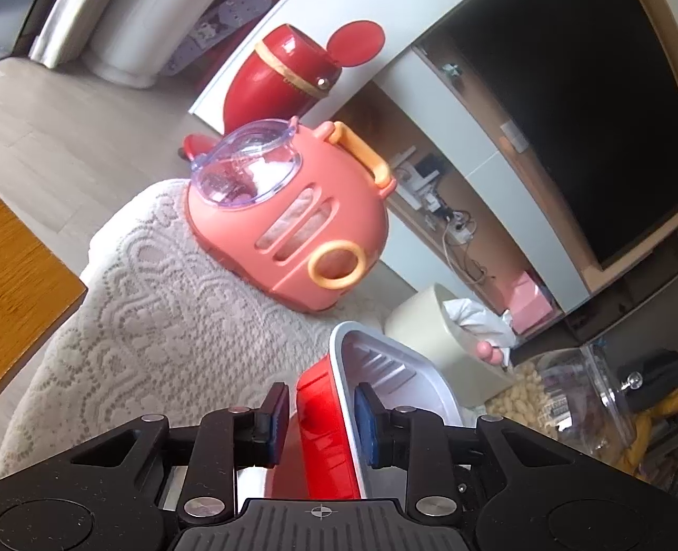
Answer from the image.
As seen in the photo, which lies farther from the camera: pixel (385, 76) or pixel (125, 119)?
pixel (385, 76)

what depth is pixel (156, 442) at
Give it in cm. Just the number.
7.6

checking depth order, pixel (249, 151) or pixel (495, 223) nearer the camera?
pixel (249, 151)

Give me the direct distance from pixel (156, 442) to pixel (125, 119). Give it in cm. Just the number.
132.8

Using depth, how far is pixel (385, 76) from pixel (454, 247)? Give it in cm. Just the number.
99.9

